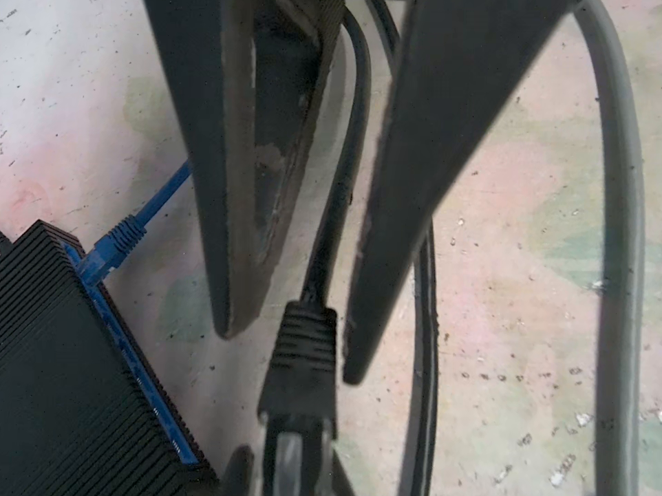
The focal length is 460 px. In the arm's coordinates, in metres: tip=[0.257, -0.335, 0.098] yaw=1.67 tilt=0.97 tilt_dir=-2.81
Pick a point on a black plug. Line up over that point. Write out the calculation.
Black plug: pixel (299, 391)
Spot straight below the gripper: (352, 457)
Gap right in the picture ≈ 0.011 m, ignoring height (the point only appears left of the landing spot because of the viewpoint)
Gap up in the picture ≈ 0.011 m
Picture right, in the arm's axes = (cos(yaw), sin(yaw)) = (cos(1.67), sin(1.67)) = (-0.099, 0.995)
Picture up, in the arm's axes = (-sin(yaw), cos(yaw)) = (-0.995, -0.099)
Move = gap right · picture right + gap up · picture up = 0.011 · (-0.099, 0.995) + 0.011 · (-0.995, -0.099) = (-0.012, 0.010) m
Goal = tip + move = (0.257, -0.335) + (-0.012, 0.010) = (0.245, -0.325) m
Length of the move = √((-0.012)² + 0.010²) = 0.016 m
Lined up to begin with (within 0.02 m)? 0.016 < 0.02, so yes
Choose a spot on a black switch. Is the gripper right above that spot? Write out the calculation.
Black switch: pixel (65, 391)
Spot straight below the gripper: (352, 457)
Gap right in the picture ≈ -0.110 m
Gap up in the picture ≈ 0.023 m
Picture right, in the arm's axes = (cos(yaw), sin(yaw)) = (cos(1.67), sin(1.67)) = (-0.099, 0.995)
Picture up, in the arm's axes = (-sin(yaw), cos(yaw)) = (-0.995, -0.099)
Move = gap right · picture right + gap up · picture up = -0.110 · (-0.099, 0.995) + 0.023 · (-0.995, -0.099) = (-0.012, -0.112) m
Goal = tip + move = (0.257, -0.335) + (-0.012, -0.112) = (0.245, -0.447) m
Length of the move = √((-0.012)² + (-0.112)²) = 0.113 m
Lined up (within 0.02 m)? 0.113 ≥ 0.02, so no
